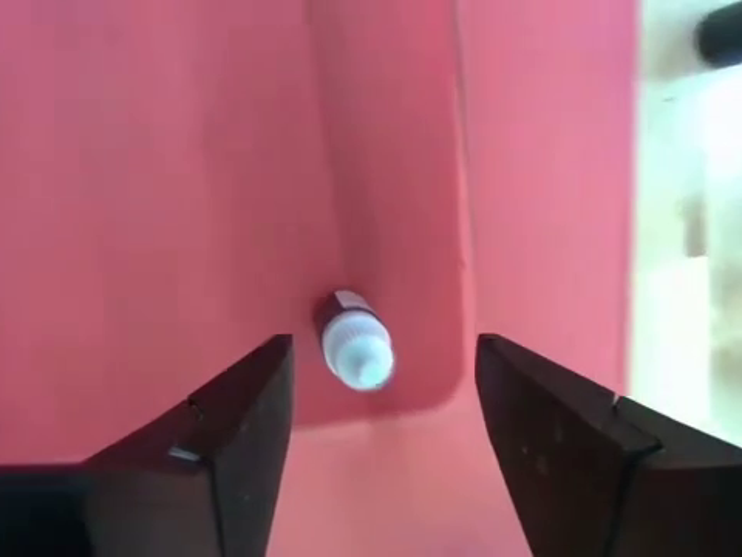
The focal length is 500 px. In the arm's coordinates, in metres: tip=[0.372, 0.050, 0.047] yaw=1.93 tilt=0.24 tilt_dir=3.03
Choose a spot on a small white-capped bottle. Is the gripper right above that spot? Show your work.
Small white-capped bottle: pixel (356, 341)
Going straight down, the gripper lands at: (386, 346)
Error right in the picture ~ -0.008 m
Error up in the picture ~ 0.002 m
Picture right, in the arm's axes = (cos(yaw), sin(yaw)) = (cos(1.93), sin(1.93)) = (-0.352, 0.936)
Picture up, in the arm's axes = (-sin(yaw), cos(yaw)) = (-0.936, -0.352)
Move = error right * picture right + error up * picture up = -0.008 * (-0.352, 0.936) + 0.002 * (-0.936, -0.352) = (0.001, -0.008) m
Target = tip + move = (0.372, 0.050) + (0.001, -0.008) = (0.373, 0.042) m
Distance to move = sqrt(0.001**2 + (-0.008)**2) = 0.008 m
Lined up (within 0.02 m)? 0.008 < 0.02, so yes
